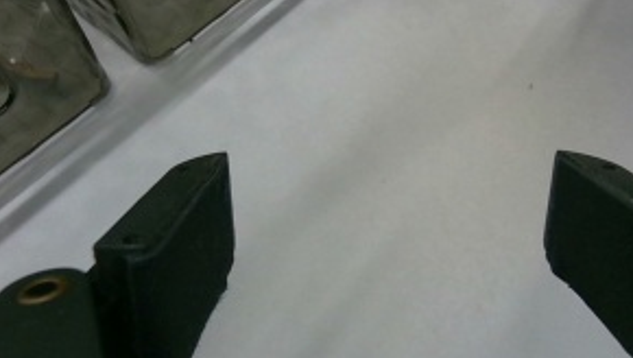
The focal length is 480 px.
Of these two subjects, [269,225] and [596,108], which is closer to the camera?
[269,225]

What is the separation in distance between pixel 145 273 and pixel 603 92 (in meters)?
0.251

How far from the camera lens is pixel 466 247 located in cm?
20.2

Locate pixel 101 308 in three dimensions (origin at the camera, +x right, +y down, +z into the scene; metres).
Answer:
(-0.031, 0.018, 0.071)

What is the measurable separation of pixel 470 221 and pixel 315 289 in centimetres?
7.4

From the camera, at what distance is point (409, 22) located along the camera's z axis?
0.821 feet

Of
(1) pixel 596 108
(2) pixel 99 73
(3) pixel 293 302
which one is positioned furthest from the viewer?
(1) pixel 596 108

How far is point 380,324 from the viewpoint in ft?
0.619

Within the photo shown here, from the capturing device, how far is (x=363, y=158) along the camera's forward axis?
21.7 cm

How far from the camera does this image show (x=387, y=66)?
0.238 metres

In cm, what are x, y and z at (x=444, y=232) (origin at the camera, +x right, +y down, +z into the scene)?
(5.6, 2.3, 20.4)

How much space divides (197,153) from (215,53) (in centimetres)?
5.5

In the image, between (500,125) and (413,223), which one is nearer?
(413,223)

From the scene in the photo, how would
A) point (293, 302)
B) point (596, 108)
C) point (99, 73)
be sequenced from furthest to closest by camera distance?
point (596, 108)
point (99, 73)
point (293, 302)

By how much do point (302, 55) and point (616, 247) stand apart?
0.610 ft

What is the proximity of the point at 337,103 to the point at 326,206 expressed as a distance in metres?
0.053

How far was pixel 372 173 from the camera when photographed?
0.702ft

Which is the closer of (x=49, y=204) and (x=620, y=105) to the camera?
(x=49, y=204)

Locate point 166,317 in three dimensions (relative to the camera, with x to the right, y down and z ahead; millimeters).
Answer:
(-22, 21, 75)

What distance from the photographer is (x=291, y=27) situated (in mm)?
245

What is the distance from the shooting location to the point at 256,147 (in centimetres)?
21.7

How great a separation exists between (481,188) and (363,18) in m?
0.110

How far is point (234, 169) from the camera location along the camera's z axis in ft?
0.698
